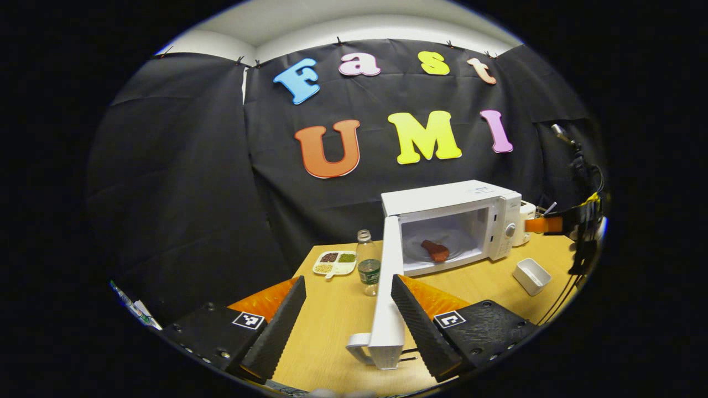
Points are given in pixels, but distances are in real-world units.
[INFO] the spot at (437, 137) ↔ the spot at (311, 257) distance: 858 mm
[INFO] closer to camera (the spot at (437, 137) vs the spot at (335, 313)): the spot at (335, 313)
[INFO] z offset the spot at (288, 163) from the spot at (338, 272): 237 mm
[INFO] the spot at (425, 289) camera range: 109 mm
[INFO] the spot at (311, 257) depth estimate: 684 mm
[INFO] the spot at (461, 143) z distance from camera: 732 mm
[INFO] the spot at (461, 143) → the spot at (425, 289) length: 902 mm
